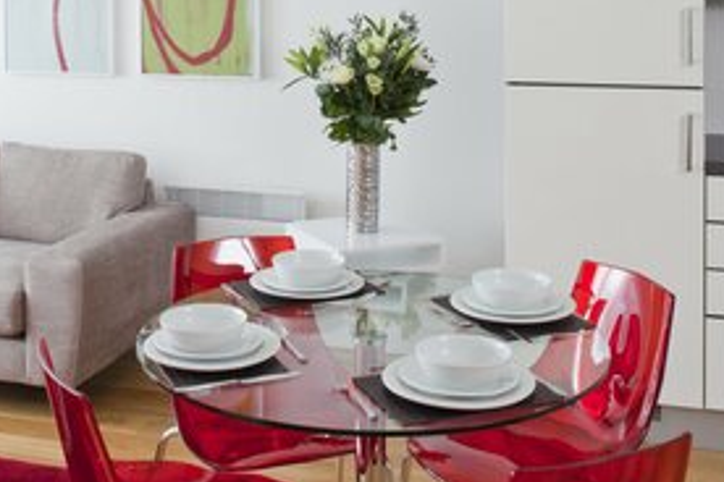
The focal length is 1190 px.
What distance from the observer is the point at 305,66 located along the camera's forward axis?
3903 mm

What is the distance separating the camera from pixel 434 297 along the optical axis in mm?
2757

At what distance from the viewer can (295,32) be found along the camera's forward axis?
4.97 meters

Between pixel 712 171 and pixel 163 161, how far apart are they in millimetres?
2335

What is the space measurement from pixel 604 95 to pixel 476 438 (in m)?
1.77

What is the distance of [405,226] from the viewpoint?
186 inches

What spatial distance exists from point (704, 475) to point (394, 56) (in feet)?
5.54

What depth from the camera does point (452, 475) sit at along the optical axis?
8.20 feet

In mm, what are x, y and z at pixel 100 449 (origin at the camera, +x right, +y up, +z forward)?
(-418, -334, 1879)

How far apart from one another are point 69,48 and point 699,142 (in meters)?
2.74

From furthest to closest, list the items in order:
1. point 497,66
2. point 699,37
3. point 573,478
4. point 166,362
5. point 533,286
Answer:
point 497,66, point 699,37, point 533,286, point 166,362, point 573,478

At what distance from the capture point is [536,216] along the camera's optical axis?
4.18 metres

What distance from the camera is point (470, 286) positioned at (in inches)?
109

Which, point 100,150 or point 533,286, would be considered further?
point 100,150

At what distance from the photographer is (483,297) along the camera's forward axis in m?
2.59

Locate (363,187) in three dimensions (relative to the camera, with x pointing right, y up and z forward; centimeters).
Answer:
(0, 18, 401)

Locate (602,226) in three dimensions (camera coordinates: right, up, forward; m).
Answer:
(0.81, 0.05, 4.14)

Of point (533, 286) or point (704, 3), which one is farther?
point (704, 3)

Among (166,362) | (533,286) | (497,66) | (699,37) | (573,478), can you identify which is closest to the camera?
(573,478)

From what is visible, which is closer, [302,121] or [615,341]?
[615,341]

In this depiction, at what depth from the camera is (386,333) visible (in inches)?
96.1

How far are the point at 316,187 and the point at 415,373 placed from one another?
2.99 meters

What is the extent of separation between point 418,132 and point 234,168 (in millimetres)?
822
